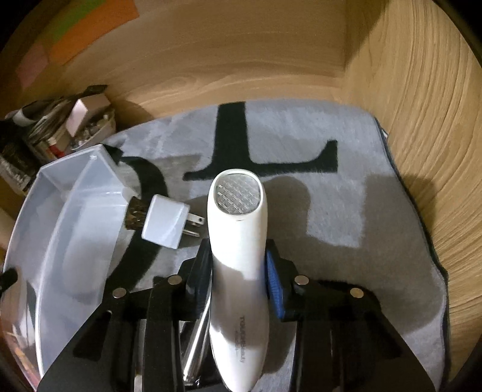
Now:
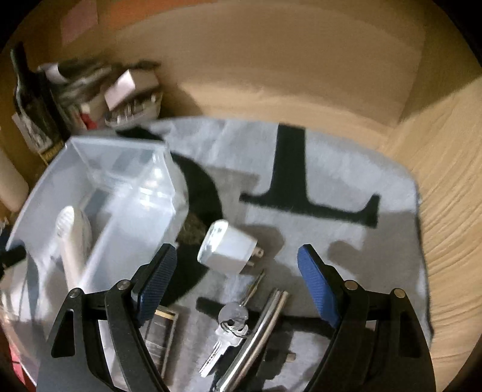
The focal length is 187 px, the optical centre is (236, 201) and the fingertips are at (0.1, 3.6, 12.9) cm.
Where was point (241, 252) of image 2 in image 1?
[174, 221]
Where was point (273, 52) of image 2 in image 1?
[199, 43]
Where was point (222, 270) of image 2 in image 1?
[164, 244]
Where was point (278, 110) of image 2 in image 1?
[218, 93]
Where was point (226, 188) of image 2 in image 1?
[171, 173]
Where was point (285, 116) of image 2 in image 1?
[225, 97]
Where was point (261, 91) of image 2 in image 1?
[197, 81]
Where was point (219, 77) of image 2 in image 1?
[158, 80]
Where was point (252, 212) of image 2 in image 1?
[195, 187]
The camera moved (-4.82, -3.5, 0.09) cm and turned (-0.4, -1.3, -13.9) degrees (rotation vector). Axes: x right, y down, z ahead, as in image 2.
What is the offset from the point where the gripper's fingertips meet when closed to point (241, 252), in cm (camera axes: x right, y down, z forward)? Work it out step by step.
Match in image 1: (174, 221)
Lens distortion: small
With the camera's turn undone = (174, 221) rotated by (0.4, 1.3, 13.9) degrees = (176, 205)
Shift in x = 176 − 241 = -65 px
Pixels from centre = 176 − 236 = -60 px
Depth = (focal length × move right − pixels from centre × move ahead) ÷ shift = (187 × (-4.82) − (-60) × 0.09) ÷ (-65) = (-901.34 − (-5.4)) ÷ (-65) = -895.94 ÷ (-65) = 13.8 cm
Right of the camera = (x − centre x) × depth ÷ focal length = (241 − 236) × 13.8 ÷ 187 = 0.4 cm
Down from the camera = (y − centre y) × depth ÷ focal length = (252 − 201) × 13.8 ÷ 187 = 3.8 cm
Offset = (right, down, depth) − fingertips = (0.4, 3.8, 13.8) − (0.1, 3.6, 12.9) = (0.3, 0.2, 0.9) cm
Between the fingers? maybe
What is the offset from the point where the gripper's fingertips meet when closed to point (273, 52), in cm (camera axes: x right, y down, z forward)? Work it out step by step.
Match in image 1: (199, 43)
Lens distortion: too large to triangulate
Estimated depth ≈ 20.4 cm
Right of the camera ≈ 5.5 cm
Down from the camera ≈ -21.6 cm
Offset = (right, down, depth) − fingertips = (5.5, -21.6, 20.4) − (0.1, 3.6, 12.9) = (5.4, -25.2, 7.5) cm
Between the fingers? no
